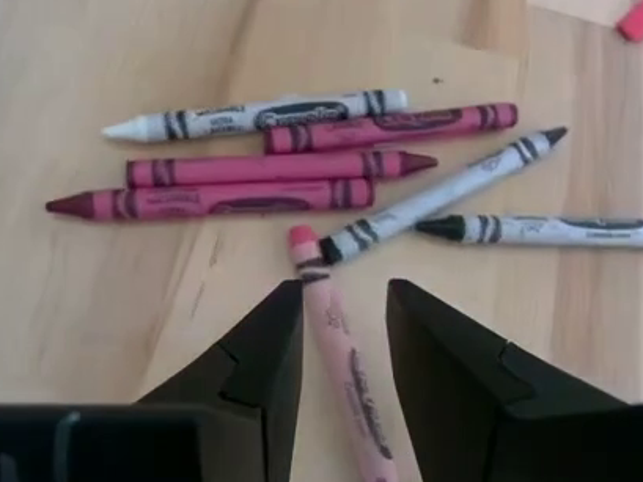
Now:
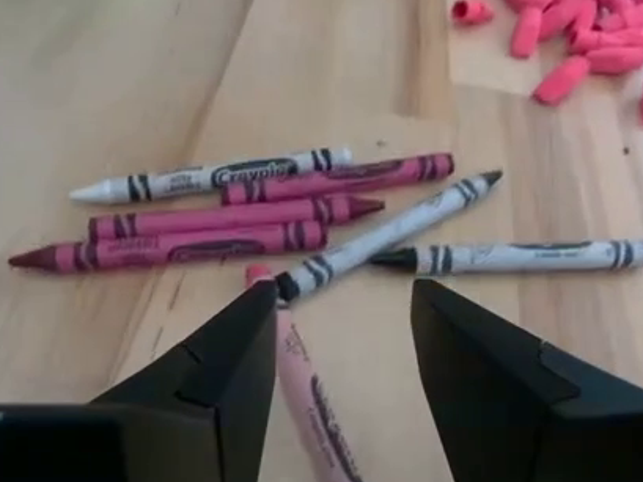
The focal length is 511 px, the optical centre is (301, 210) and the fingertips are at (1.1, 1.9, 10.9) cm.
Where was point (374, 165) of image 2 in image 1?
[431, 115]
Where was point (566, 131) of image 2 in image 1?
out of view
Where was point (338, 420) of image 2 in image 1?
[372, 393]
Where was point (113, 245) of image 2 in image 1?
[153, 198]
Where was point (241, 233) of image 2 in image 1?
[285, 190]
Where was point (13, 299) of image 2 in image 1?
[52, 242]
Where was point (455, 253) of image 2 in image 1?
[504, 225]
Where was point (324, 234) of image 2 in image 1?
[372, 194]
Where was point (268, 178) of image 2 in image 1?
[315, 123]
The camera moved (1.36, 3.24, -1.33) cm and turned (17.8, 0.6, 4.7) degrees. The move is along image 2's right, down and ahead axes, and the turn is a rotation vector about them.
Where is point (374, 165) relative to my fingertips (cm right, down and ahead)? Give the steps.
In image 1: (431, 115)
Lens distortion: small
With the camera's turn undone = (431, 115) rotated by (-17.8, -0.6, -4.7) degrees = (422, 265)
Parallax in y = 265 - 165 = 100 px
Pixels from centre = 265 - 210 = 55 px
Depth = (focal length * move down - pixels from centre * move ahead) / parallax = (511 * 3.24 - 55 * (-1.33)) / 100 = (1655.64 - (-73.15)) / 100 = 1728.79 / 100 = 17.3 cm
Right of the camera = (x - centre x) * depth / focal length = (374 - 301) * 17.3 / 511 = 2.5 cm
Down from the camera = (y - centre y) * depth / focal length = (165 - 210) * 17.3 / 511 = -1.5 cm
From the fingertips = (right, down, depth) - fingertips = (2.5, -1.5, 17.3) - (1.1, 1.9, 10.9) = (1.4, -3.4, 6.4) cm
Between the fingers? no
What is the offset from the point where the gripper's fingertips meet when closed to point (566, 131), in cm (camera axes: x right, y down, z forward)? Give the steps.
In image 1: out of view, so can't triangulate
Depth by eye ~ 20.3 cm
Right of the camera ~ 10.7 cm
Down from the camera ~ -3.2 cm
From the fingertips = (right, down, depth) - fingertips = (10.7, -3.2, 20.3) - (1.1, 1.9, 10.9) = (9.6, -5.1, 9.4) cm
Between the fingers? no
